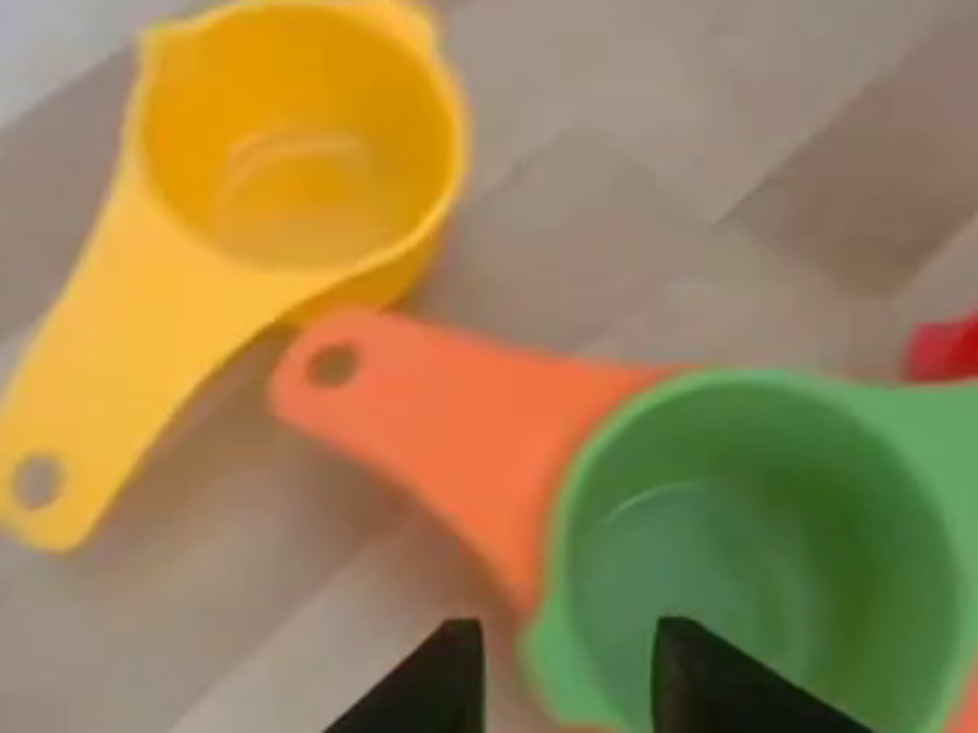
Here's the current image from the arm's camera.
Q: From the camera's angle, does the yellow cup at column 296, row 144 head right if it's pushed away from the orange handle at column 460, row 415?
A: no
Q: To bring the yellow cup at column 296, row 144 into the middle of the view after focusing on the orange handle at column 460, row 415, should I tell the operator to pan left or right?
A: left
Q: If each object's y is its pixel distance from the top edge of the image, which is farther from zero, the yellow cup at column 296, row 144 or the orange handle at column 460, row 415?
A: the orange handle
